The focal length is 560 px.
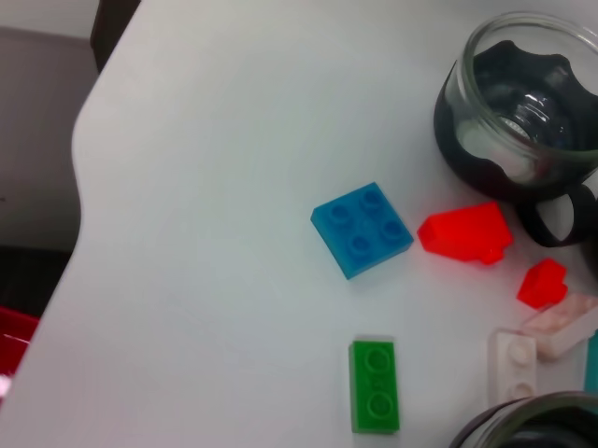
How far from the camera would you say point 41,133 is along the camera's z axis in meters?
0.65

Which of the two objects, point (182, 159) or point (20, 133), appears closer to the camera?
point (182, 159)

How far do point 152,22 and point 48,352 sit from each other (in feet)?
0.53

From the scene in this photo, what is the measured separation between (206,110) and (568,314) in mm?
180

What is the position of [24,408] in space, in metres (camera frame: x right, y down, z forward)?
(-0.097, 0.063, 0.197)

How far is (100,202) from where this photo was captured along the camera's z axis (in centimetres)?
23.4

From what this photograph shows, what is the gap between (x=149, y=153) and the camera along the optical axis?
24.7 cm

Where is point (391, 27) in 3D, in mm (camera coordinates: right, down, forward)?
(45, -104, 300)

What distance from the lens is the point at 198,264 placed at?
229 millimetres

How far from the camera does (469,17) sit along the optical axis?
0.31 metres

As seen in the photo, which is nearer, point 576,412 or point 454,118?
point 576,412

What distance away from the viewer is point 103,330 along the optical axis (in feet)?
0.69

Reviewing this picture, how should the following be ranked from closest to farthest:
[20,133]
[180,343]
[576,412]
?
[576,412] → [180,343] → [20,133]

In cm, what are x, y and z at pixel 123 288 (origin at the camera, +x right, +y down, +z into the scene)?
(-7.0, 2.5, 22.0)

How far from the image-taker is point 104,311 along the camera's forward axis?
215 millimetres

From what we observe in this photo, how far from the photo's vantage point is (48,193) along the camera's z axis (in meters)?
0.77

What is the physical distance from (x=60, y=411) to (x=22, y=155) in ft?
1.89

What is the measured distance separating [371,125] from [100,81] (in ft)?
0.41

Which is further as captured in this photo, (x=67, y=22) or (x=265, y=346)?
(x=67, y=22)

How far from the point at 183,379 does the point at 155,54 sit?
15.3 centimetres

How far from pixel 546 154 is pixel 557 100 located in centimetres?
6.0

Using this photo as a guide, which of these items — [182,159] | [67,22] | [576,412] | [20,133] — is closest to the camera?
[576,412]

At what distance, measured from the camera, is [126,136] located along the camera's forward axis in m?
0.25
